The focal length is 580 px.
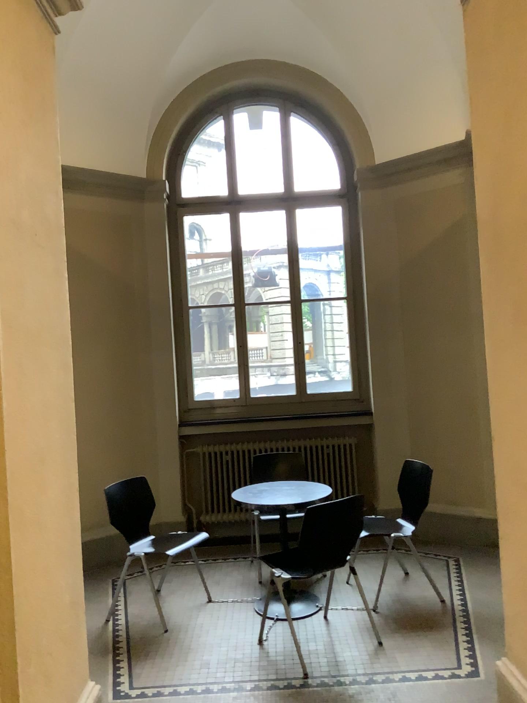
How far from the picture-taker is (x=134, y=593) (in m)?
3.99

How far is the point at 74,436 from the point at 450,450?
3298 mm

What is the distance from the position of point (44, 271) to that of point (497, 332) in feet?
5.71

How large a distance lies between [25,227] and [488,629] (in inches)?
122

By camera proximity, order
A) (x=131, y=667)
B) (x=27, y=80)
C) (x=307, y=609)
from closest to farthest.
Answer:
(x=27, y=80) < (x=131, y=667) < (x=307, y=609)

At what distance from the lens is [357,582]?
12.7 feet

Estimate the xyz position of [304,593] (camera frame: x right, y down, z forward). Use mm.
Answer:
(257, 1564, 3752)

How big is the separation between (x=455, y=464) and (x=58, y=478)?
11.6 ft

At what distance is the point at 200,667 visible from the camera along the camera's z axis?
2982 millimetres

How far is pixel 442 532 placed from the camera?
4.74m

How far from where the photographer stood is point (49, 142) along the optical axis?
2.34m

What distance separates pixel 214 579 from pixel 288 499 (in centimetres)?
103

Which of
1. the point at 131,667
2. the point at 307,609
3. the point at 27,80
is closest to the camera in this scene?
the point at 27,80

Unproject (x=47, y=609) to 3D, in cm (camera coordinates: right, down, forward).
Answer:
(-75, 90, 202)

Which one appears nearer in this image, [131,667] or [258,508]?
[131,667]

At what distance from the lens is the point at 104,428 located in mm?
4859

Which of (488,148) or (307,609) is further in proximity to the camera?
(307,609)

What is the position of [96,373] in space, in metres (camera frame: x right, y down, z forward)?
(-1.40, 0.20, 4.84)

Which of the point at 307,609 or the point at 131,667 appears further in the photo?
the point at 307,609

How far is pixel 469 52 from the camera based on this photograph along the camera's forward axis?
7.70 ft

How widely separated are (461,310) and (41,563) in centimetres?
370

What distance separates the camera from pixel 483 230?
2.35m

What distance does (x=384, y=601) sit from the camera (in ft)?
11.9
